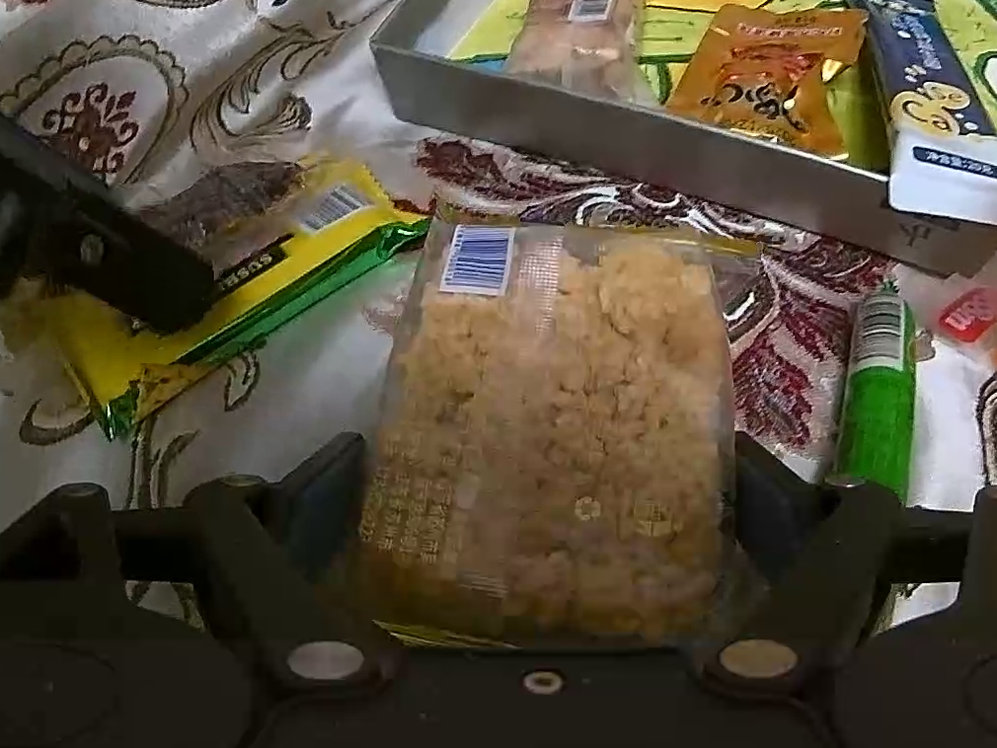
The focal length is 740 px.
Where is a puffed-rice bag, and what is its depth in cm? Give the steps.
Pixel: (556, 429)
Opposite edges: (376, 427), (732, 448)
Apparent size = sqrt((732 - 376)^2 + (448 - 427)^2) = 357 px
True size ≈ 6.7 cm
Depth = focal length * true size / apparent size = 740 * 6.7 / 357 = 13.9 cm
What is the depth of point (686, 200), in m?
0.225
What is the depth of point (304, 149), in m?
0.243
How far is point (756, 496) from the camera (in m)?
0.115
